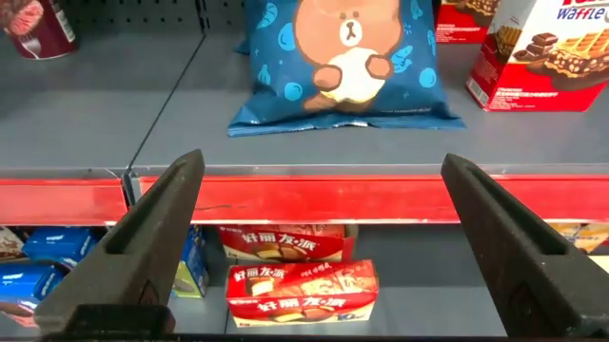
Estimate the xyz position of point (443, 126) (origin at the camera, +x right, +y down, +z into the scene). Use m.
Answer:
(0.125, -0.038, 0.283)

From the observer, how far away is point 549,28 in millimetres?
251

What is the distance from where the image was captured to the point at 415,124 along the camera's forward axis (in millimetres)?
283

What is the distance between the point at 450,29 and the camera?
425 millimetres

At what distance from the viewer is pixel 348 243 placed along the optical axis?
56.8cm

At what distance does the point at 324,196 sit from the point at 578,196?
0.667ft

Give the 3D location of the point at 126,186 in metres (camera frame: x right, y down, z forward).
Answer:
(-0.144, 0.015, 0.248)

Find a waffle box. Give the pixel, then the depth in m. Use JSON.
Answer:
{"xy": [533, 47], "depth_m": 0.262}

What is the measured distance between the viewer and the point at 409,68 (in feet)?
0.842

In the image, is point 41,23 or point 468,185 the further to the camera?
point 41,23

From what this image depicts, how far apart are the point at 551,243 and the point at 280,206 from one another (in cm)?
19.3

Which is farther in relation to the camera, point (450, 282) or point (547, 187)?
point (450, 282)

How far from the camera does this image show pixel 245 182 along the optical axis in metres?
0.245

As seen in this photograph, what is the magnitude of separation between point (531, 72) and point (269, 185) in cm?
25.0

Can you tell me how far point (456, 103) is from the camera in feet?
1.035

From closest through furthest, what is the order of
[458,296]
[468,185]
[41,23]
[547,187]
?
[468,185], [547,187], [41,23], [458,296]

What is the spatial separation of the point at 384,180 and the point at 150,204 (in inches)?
7.40

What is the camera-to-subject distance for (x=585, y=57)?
0.873 ft
